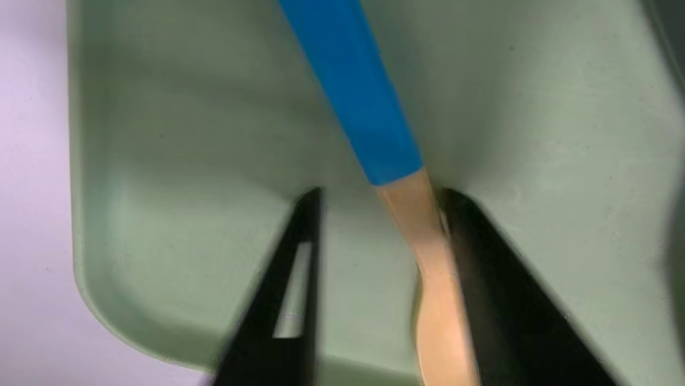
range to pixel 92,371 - 17.2cm
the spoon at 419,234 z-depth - 12.2cm
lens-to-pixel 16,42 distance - 10.9cm
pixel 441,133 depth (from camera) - 11.6cm
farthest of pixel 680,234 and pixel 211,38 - pixel 680,234
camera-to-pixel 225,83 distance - 11.1cm
